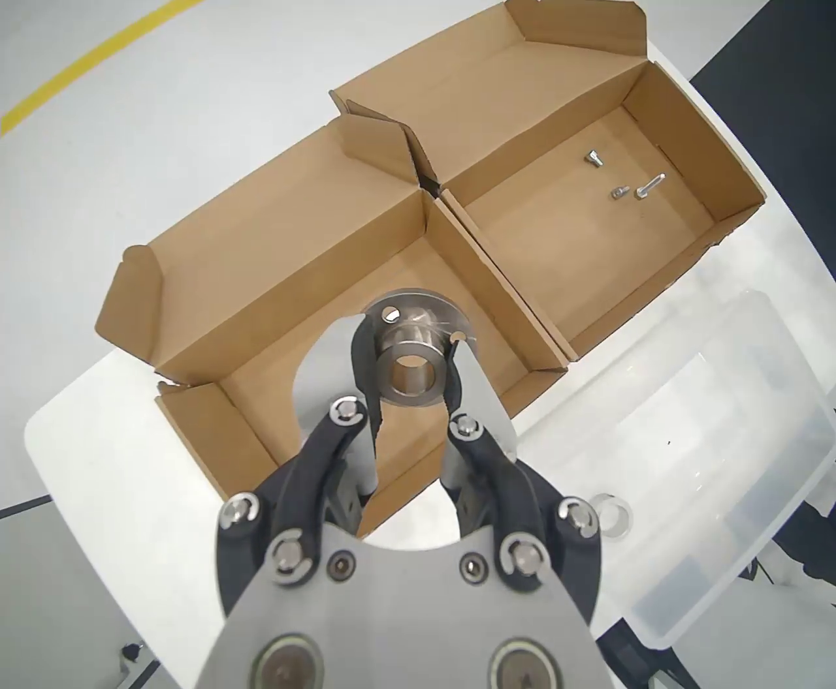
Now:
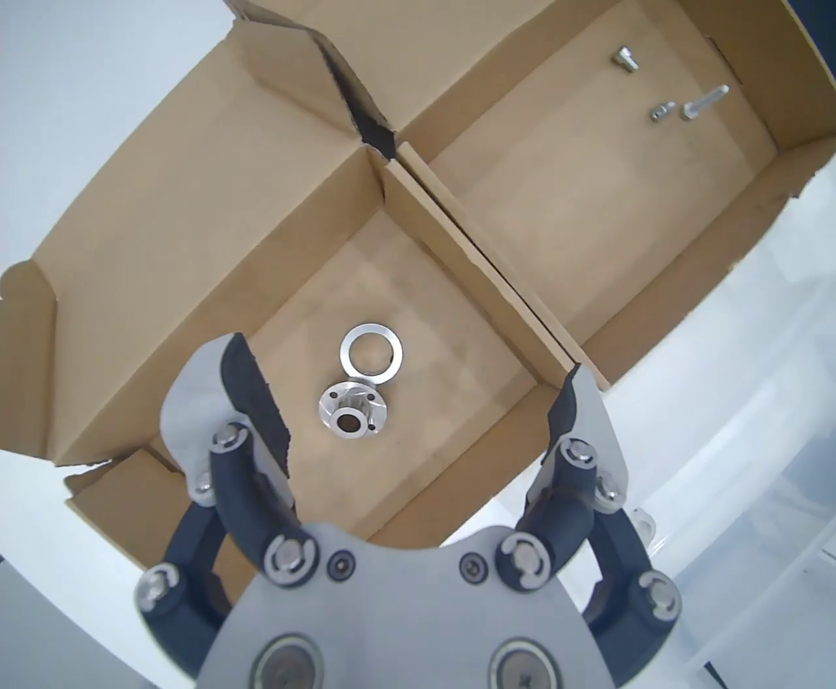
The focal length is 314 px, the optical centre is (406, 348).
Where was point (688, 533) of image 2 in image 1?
[667, 535]
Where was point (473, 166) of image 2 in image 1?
[487, 216]
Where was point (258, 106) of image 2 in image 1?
[347, 166]
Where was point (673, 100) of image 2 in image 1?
[629, 185]
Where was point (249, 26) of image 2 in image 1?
[350, 117]
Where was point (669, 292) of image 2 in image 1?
[626, 308]
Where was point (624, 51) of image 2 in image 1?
[593, 153]
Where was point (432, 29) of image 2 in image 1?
[467, 131]
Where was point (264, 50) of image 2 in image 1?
[360, 133]
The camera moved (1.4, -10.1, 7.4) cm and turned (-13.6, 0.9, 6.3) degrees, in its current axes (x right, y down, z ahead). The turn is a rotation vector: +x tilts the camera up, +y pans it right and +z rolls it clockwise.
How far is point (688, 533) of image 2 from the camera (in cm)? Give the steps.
Match in image 1: (667, 535)
Lens distortion: too large to triangulate
Estimated depth ≈ 31.2 cm
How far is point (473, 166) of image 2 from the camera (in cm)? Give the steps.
Match in image 1: (487, 216)
Lens distortion: small
Without the rotation = (487, 216) rotated by (13.6, -0.9, -6.3) degrees = (472, 108)
Disparity in y = 108 − 166 = -58 px
Pixels from centre = 108 − 348 = -240 px
Depth = (focal length × move down − pixels from centre × move ahead) ÷ disparity = (314 × (-10.1) − (-240) × 7.4) ÷ (-58) = (-3171.4 − (-1776)) ÷ (-58) = -1395.4 ÷ (-58) = 24.1 cm
